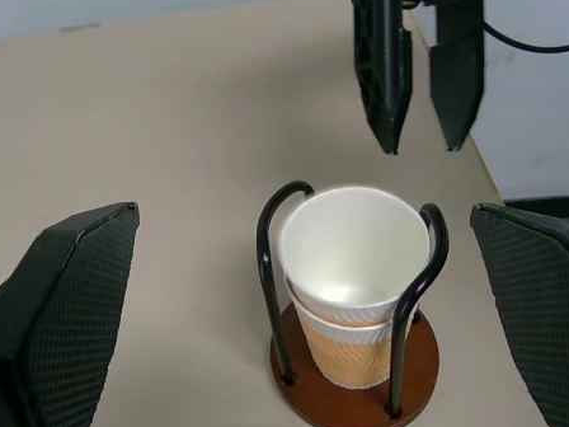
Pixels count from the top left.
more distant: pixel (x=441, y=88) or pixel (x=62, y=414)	Pixel (x=441, y=88).
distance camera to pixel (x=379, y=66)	224 millimeters.
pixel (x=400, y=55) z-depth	223 millimeters.
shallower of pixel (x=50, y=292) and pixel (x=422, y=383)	Pixel (x=50, y=292).
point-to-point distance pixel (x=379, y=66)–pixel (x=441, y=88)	56 millimeters.
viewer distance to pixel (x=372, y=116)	249 millimeters.
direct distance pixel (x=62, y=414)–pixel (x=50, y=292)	18 millimeters.
